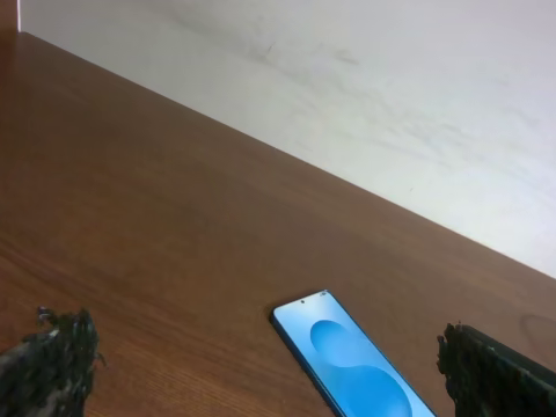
is the spot at pixel column 49, row 290 closer than 7 in to the camera
(Y/N)
N

Quick sanity check: the spot at pixel column 8, row 319 more than 4.8 in out from the camera? (Y/N)
Y

Compare the depth of the spot at pixel column 83, row 289 and the spot at pixel column 137, row 253; which is closer to the camera?
spot at pixel column 83, row 289

